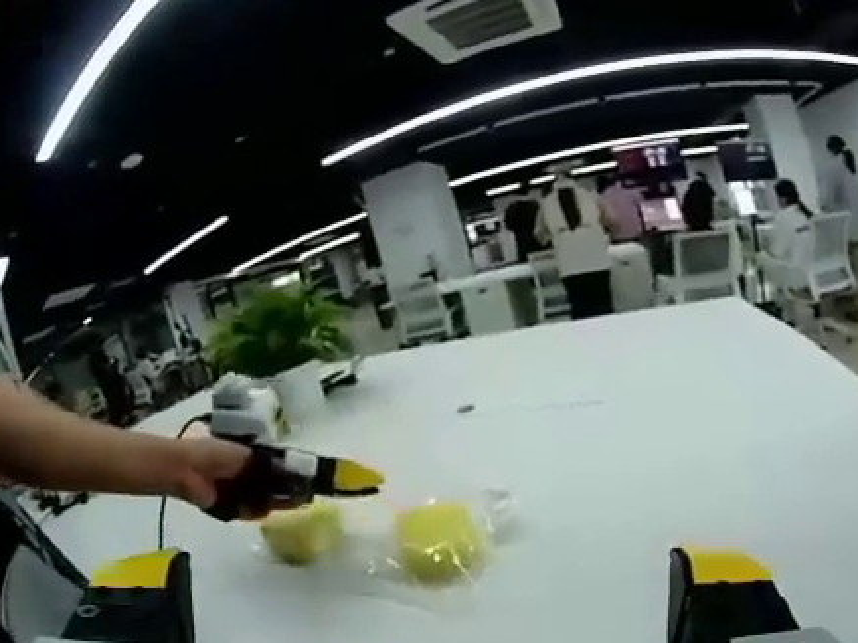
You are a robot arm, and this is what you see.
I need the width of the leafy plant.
The leafy plant: about 7.6 inches.
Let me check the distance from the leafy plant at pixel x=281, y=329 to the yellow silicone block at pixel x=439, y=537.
Best guess: 27.1 inches.
